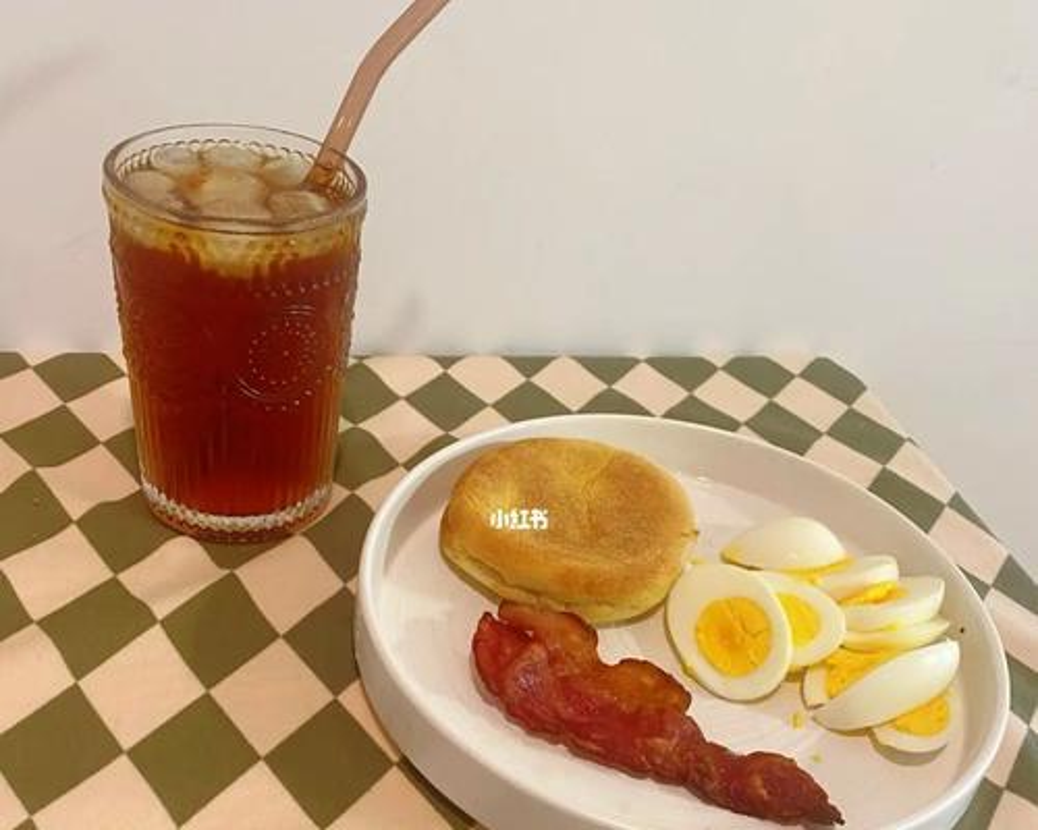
**Question:** Find the distance between the ribbed glass cup and the camera.
**Answer:** 20.9 in

**Question:** Find the distance between the crispy bacon and the camera.
**Answer:** 19.6 in

**Question:** Find the distance between the hard-boiled egg half located at [891, 687] and the camera.
**Answer:** 20.3 in

**Question:** Find the distance between the golden pancake and the camera.
**Answer:** 22.1 in

**Question:** Find the distance between the ice cube located at [227, 189] and the camera.
**Answer:** 20.7 in

